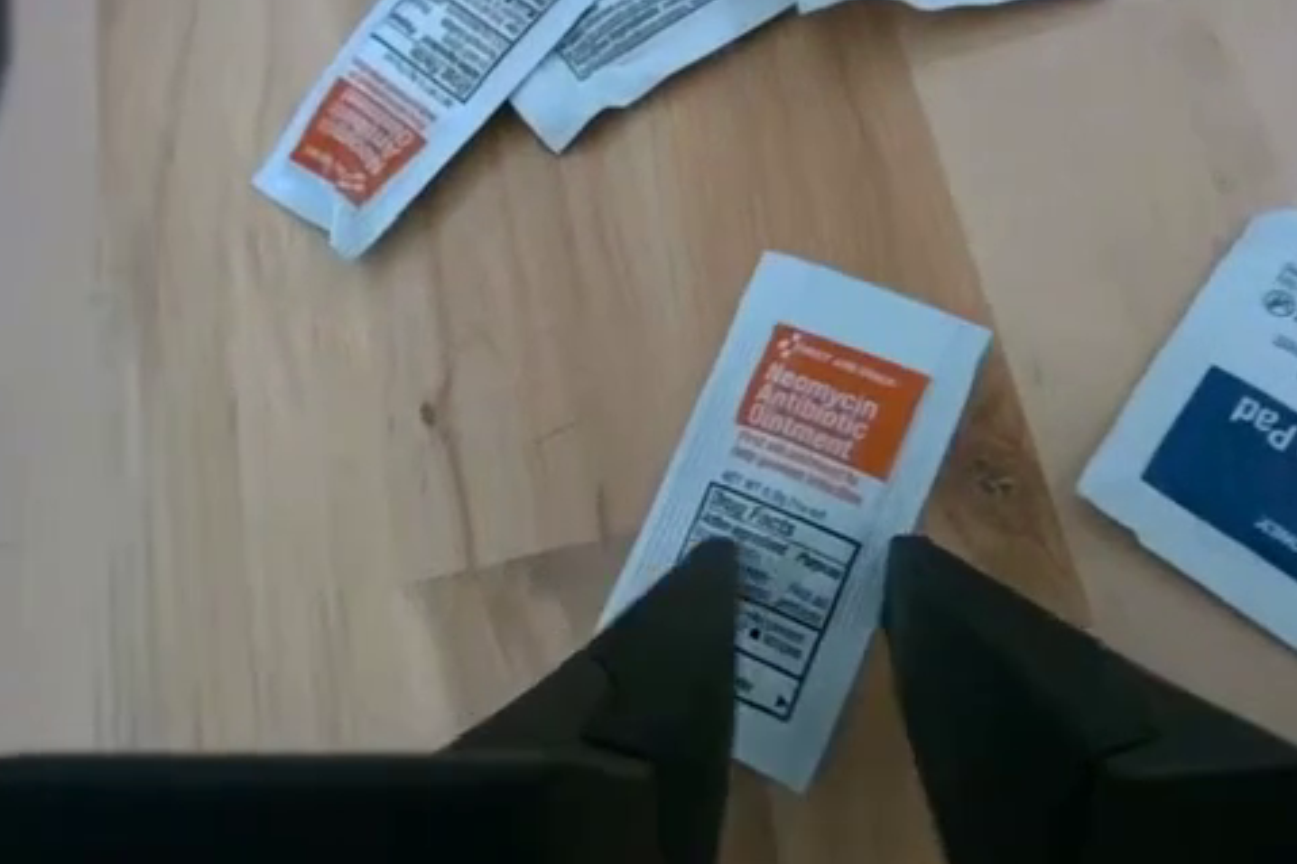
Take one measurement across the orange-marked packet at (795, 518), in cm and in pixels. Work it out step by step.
Real size ~ 2.8 cm
Edges: (669, 465), (883, 556)
Size in the image = sqrt((883 - 669)**2 + (556 - 465)**2) = 233 px
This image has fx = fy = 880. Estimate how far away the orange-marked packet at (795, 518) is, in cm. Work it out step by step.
Distance from the camera = focal length * real size / size in the image = 880 * 2.8 / 233 = 10.6 cm
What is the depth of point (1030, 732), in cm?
7.0
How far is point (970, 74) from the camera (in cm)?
11.5
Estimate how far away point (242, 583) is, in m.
0.112
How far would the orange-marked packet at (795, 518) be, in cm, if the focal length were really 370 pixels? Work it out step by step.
Distance from the camera = focal length * real size / size in the image = 370 * 2.8 / 233 = 4.4 cm
